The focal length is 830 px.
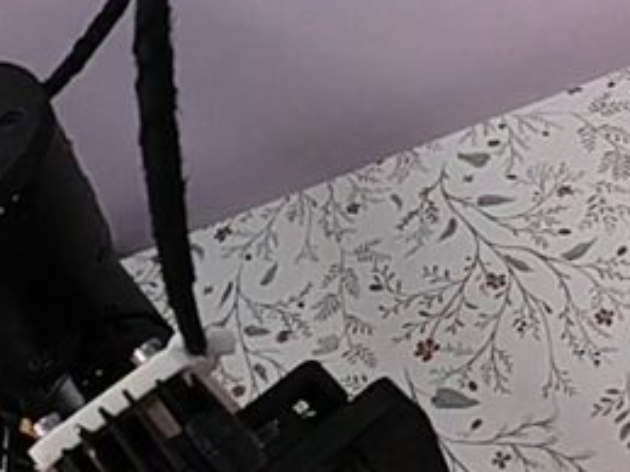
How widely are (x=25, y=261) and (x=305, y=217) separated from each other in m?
0.531

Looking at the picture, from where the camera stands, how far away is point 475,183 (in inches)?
27.16

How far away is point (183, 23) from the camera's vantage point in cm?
70.6

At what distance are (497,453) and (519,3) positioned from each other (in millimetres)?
444

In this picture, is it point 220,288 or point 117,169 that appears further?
point 117,169

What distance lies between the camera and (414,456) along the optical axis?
0.204 m

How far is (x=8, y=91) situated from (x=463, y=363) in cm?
41.2

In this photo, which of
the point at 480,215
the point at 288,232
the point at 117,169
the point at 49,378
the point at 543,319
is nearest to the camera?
the point at 49,378

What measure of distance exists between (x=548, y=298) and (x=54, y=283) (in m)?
0.428

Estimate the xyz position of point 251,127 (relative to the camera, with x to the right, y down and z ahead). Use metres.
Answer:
(-0.060, -0.102, 0.782)

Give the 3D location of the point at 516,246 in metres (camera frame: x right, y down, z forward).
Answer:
(0.154, 0.009, 0.621)

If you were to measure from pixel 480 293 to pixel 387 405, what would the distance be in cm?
40.6

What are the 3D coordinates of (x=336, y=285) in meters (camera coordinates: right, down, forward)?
(0.017, 0.039, 0.655)

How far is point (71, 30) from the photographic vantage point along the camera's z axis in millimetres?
689

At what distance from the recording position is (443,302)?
605mm

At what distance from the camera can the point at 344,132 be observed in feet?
2.631

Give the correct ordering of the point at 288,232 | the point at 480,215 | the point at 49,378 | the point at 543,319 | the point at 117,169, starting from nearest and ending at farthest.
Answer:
the point at 49,378 → the point at 543,319 → the point at 480,215 → the point at 288,232 → the point at 117,169

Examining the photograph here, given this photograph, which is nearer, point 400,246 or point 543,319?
point 543,319

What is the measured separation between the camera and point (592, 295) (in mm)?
563

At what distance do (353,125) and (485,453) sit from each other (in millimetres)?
391

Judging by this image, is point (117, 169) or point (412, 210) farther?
point (117, 169)

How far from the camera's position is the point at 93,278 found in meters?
0.232

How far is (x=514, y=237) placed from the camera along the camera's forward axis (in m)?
0.631
